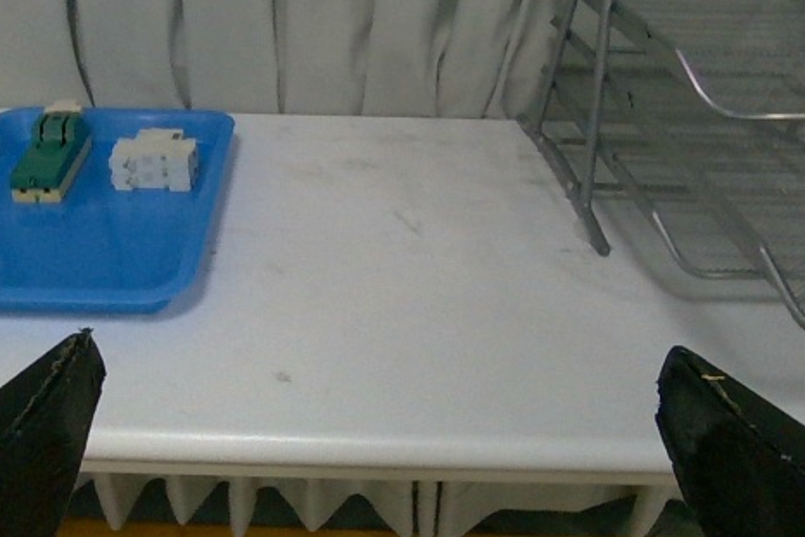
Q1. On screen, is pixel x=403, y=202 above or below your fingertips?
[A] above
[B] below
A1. A

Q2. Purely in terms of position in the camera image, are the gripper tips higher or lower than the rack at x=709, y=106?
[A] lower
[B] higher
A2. A

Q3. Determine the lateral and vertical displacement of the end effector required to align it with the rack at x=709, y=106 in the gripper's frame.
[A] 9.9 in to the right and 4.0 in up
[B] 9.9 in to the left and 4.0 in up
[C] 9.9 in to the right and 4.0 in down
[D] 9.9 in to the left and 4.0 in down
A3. C

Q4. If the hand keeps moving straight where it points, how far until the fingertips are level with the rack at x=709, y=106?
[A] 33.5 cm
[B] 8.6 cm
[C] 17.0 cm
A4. A

